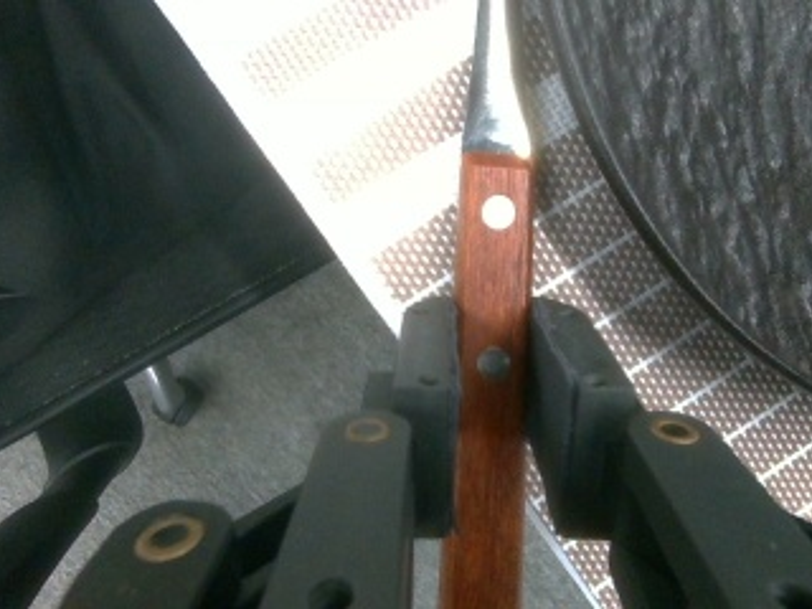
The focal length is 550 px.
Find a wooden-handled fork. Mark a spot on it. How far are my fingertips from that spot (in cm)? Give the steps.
Where the fingertips would meet: at (483, 346), depth ≈ 11.2 cm
Wooden-handled fork: at (493, 267), depth ≈ 9.0 cm
Forward = object depth − fingertip depth = 9.0 − 11.2 = -2.2 cm
Right of the fingertips ≈ 0.0 cm
Down from the fingertips ≈ -1.4 cm
Distance = √(forward² + right² + down²) = √((-2.2)² + 0.0² + (-1.4)²) = 2.6 cm
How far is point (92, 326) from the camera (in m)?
0.26
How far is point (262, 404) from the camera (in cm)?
67.8
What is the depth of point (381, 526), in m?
0.06
